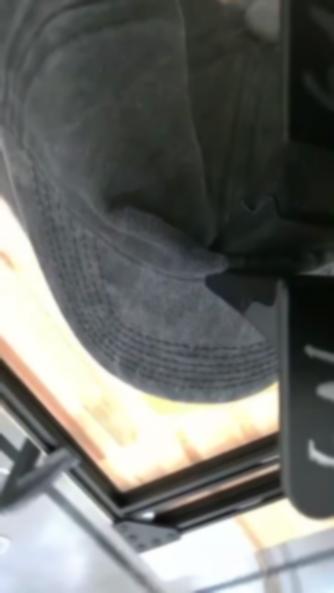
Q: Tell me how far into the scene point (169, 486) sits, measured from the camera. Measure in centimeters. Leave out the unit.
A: 33.5
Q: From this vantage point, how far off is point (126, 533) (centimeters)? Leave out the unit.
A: 35.0
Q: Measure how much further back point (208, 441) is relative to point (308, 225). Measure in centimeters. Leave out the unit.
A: 25.9
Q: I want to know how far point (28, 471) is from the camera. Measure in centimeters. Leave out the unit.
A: 30.7
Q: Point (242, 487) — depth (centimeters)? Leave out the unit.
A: 33.9
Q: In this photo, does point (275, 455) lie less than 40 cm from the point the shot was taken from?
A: Yes
